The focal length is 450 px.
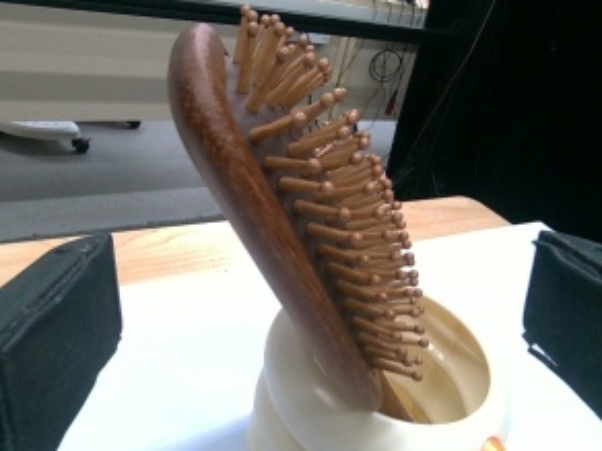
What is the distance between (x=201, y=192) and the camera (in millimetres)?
1642

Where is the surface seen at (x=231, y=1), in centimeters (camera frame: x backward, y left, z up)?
(-121.2, 19.2, 62.0)

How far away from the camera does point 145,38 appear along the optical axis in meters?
1.186

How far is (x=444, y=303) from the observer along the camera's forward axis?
215 millimetres

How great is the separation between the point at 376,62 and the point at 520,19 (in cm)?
46.7

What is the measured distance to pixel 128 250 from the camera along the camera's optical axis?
0.375 m

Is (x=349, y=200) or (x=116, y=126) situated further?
(x=116, y=126)

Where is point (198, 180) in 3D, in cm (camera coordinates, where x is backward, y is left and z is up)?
(-171.6, 40.0, 17.7)

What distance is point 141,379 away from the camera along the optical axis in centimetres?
25.7

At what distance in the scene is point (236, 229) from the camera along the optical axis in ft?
0.331

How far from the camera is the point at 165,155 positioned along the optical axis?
1.827m

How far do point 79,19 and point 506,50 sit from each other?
3.843 ft

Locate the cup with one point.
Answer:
(456,410)

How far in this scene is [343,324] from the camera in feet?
0.402

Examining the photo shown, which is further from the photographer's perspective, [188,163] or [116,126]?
[116,126]

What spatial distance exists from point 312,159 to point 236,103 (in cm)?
2.1

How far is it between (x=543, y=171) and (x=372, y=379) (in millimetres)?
1474

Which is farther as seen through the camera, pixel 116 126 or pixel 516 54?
pixel 116 126
